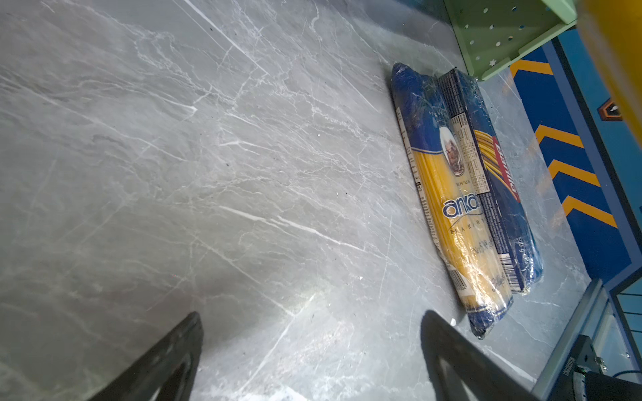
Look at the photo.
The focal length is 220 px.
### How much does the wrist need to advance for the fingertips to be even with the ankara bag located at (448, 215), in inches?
It's 5.4 in.

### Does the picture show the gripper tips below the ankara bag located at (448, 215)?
Yes.

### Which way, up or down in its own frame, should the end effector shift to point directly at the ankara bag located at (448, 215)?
Move down.

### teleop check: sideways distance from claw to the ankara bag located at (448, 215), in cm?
Something like 14.4 cm to the right.

